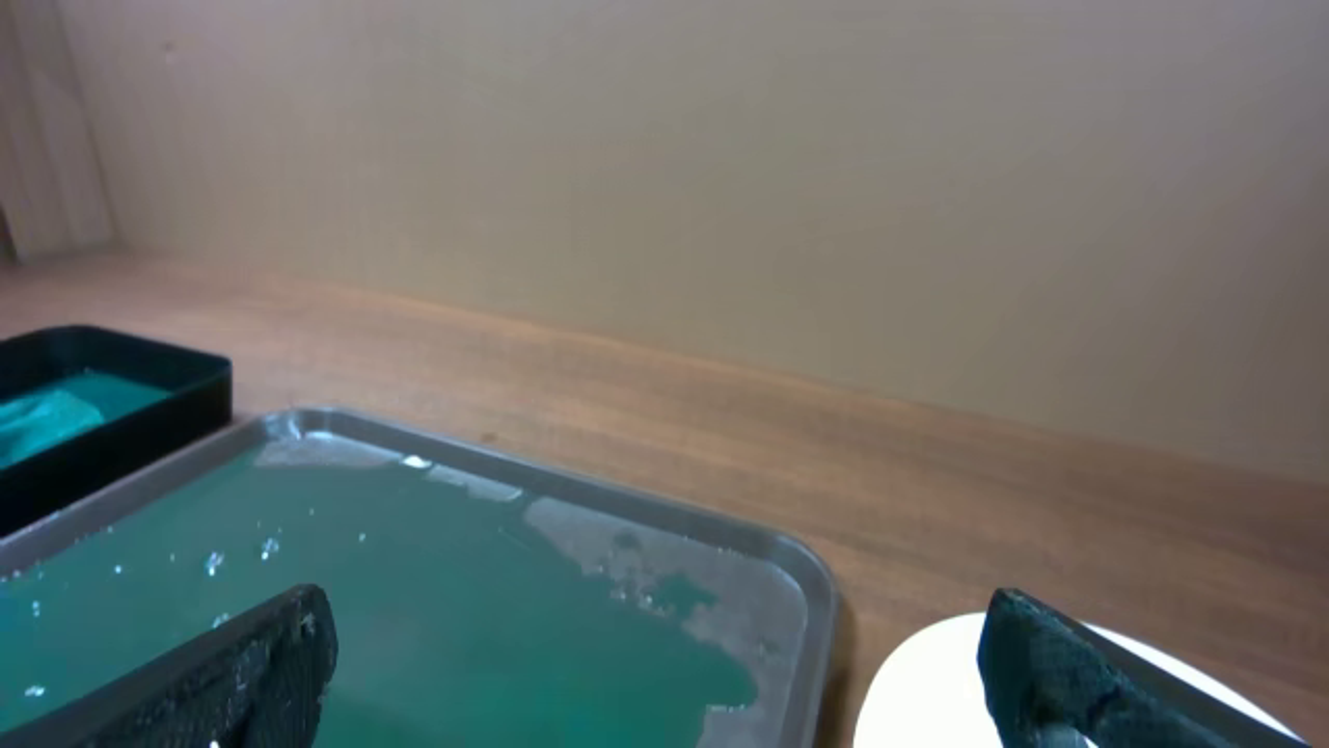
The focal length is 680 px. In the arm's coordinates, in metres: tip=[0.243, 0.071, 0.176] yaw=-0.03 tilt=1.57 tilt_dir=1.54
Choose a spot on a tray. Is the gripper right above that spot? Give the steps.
Tray: pixel (638, 539)
Spot straight below the gripper: below the picture
Offset right in the picture ≈ 0.000 m
Offset up in the picture ≈ 0.247 m
Picture right, in the arm's axes = (cos(yaw), sin(yaw)) = (cos(-0.03), sin(-0.03)) = (1.000, -0.030)
Picture up, in the arm's axes = (-sin(yaw), cos(yaw)) = (0.030, 1.000)
Move = offset right × picture right + offset up × picture up = 0.000 × (1.000, -0.030) + 0.247 × (0.030, 1.000) = (0.007, 0.247) m
New position = tip + move = (0.243, 0.071) + (0.007, 0.247) = (0.250, 0.318) m
Length of the move = √(0.007² + 0.247²) = 0.247 m
Lined up (within 0.02 m)? 0.247 ≥ 0.02, so no
